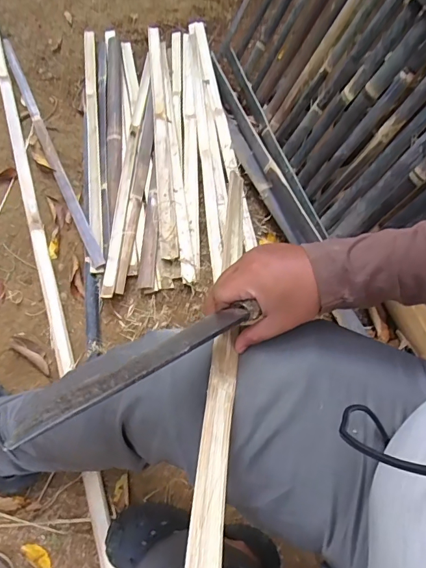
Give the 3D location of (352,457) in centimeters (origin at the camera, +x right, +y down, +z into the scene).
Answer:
(13.3, 16.6, 40.6)

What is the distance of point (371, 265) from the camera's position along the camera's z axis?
420mm

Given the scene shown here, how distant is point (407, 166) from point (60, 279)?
2.463 ft

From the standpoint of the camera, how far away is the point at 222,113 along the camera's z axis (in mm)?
1187

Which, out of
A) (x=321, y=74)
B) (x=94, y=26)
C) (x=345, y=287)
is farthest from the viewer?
(x=94, y=26)

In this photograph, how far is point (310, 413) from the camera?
16.34 inches

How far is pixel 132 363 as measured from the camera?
13.94 inches

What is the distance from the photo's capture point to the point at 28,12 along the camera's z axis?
144.9cm

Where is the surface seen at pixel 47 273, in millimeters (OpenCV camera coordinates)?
(-384, -24, 958)

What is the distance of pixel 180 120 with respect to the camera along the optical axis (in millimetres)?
1205

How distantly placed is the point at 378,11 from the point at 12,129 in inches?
37.25

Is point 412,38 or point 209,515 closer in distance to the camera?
point 209,515

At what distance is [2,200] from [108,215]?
27.3 centimetres

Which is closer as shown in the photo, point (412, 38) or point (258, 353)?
point (258, 353)

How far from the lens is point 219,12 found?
5.333ft

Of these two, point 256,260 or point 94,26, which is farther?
point 94,26

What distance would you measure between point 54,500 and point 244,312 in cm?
59.9

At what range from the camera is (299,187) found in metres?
1.04

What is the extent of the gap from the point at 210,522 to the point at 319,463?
0.468ft

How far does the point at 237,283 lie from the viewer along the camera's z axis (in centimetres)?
42.3

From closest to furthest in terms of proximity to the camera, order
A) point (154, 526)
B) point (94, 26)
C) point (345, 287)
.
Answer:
point (345, 287) < point (154, 526) < point (94, 26)

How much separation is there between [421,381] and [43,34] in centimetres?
155.0

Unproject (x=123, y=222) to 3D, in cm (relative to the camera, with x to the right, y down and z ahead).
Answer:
(-22.0, -15.1, 101.8)
